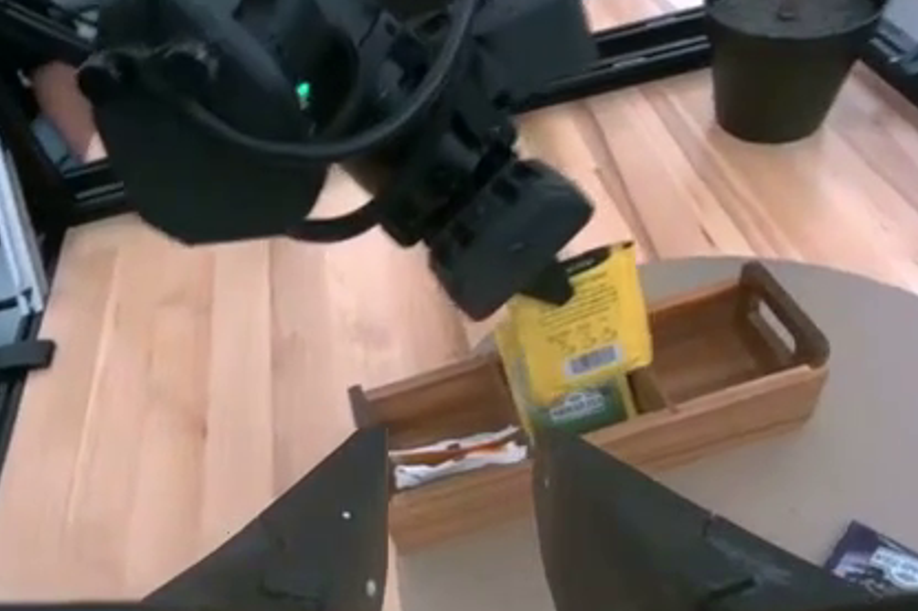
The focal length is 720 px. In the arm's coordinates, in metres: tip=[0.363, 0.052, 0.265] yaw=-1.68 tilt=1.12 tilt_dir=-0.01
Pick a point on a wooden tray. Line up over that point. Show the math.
Wooden tray: pixel (738, 365)
Where the gripper would land: below the image
Error right in the image ~ 0.138 m
Error up in the image ~ 0.216 m
Image right, in the arm's axes = (cos(yaw), sin(yaw)) = (cos(-1.68), sin(-1.68)) = (-0.109, -0.994)
Image up, in the arm's axes = (-sin(yaw), cos(yaw)) = (0.994, -0.109)
Move = error right * image right + error up * image up = 0.138 * (-0.109, -0.994) + 0.216 * (0.994, -0.109) = (0.200, -0.161) m
Goal = tip + move = (0.363, 0.052) + (0.200, -0.161) = (0.563, -0.109) m
Distance to move = sqrt(0.200**2 + (-0.161)**2) = 0.257 m
Lined up before moving (within 0.02 m)? 0.257 >= 0.02, so no
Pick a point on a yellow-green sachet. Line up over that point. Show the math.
Yellow-green sachet: pixel (579, 342)
Where the gripper would land: below the image
Error right in the image ~ 0.041 m
Error up in the image ~ 0.185 m
Image right, in the arm's axes = (cos(yaw), sin(yaw)) = (cos(-1.68), sin(-1.68)) = (-0.109, -0.994)
Image up, in the arm's axes = (-sin(yaw), cos(yaw)) = (0.994, -0.109)
Move = error right * image right + error up * image up = 0.041 * (-0.109, -0.994) + 0.185 * (0.994, -0.109) = (0.179, -0.061) m
Goal = tip + move = (0.363, 0.052) + (0.179, -0.061) = (0.542, -0.009) m
Distance to move = sqrt(0.179**2 + (-0.061)**2) = 0.189 m
Lined up before moving (within 0.02 m)? 0.189 >= 0.02, so no
